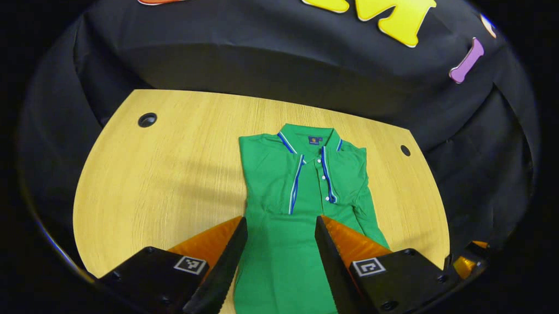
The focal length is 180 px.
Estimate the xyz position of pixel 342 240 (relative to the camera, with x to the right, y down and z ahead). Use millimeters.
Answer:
(42, 66, 101)

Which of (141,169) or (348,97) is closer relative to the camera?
(141,169)

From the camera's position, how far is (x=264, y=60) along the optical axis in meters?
0.364

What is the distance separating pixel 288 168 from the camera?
1.153ft

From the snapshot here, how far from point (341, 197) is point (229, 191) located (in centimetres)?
21.6

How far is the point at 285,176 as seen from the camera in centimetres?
33.7

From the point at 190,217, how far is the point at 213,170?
11.2 centimetres

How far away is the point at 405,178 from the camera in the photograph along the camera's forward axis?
0.423 meters

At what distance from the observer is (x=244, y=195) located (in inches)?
11.93

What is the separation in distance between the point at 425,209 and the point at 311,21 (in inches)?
25.32

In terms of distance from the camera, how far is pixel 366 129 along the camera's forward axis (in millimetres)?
515

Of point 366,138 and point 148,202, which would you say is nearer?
point 148,202

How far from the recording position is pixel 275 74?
40.6cm

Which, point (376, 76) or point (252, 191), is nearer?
point (252, 191)

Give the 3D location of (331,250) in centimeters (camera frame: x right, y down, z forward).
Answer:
(3.2, 6.7, 9.2)

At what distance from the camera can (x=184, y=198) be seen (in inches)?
10.52

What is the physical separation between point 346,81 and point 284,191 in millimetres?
368

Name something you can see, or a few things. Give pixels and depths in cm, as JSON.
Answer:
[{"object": "green shirt", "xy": [296, 213], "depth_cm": 29.5}, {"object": "counter", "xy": [156, 181], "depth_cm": 26.9}]
